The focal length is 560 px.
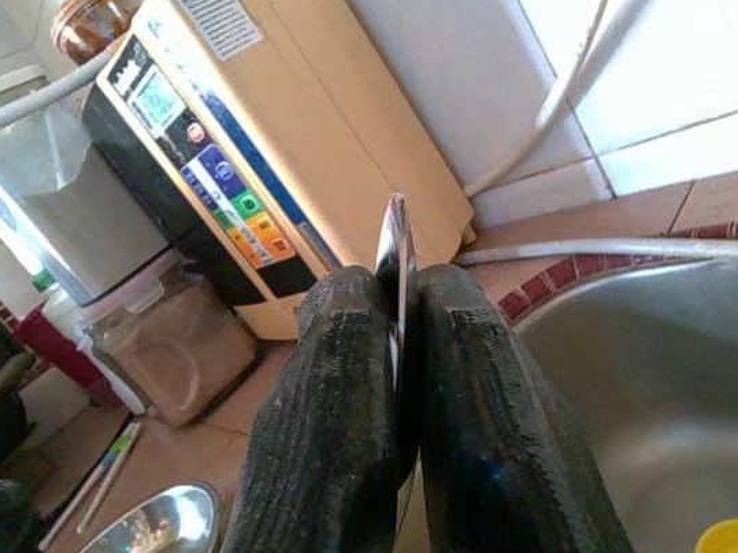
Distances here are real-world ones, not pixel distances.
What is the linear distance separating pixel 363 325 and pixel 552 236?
37.5 cm

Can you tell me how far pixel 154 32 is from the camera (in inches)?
13.74

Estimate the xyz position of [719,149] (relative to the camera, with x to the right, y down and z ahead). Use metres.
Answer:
(0.225, -0.081, 0.346)

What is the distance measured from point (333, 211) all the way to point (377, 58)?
152 millimetres

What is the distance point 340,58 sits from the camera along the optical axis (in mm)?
404

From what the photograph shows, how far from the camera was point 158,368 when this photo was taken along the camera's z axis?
1.632ft

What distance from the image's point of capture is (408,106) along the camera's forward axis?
18.14 inches

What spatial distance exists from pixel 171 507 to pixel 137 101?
0.293 meters

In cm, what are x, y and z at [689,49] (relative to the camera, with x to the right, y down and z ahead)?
(19.3, -13.6, 32.4)

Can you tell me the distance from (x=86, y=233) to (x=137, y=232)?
0.147 ft

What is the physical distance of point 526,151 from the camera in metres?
0.430

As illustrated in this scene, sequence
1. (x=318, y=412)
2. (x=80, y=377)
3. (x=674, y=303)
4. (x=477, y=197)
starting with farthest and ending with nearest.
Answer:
(x=80, y=377), (x=477, y=197), (x=674, y=303), (x=318, y=412)

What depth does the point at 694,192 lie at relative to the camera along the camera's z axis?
1.158 ft

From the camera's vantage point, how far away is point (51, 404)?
0.793 meters

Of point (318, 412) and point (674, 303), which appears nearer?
point (318, 412)

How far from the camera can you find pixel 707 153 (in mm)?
352

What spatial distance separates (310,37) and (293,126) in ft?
0.247

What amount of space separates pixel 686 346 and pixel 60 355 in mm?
718

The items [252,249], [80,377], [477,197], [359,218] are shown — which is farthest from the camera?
[80,377]

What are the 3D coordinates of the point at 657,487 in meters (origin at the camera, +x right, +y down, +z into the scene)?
(0.188, 0.138, 0.357)

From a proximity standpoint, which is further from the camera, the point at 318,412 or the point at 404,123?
the point at 404,123

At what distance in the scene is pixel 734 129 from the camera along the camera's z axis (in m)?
0.334

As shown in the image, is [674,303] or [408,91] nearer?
[674,303]
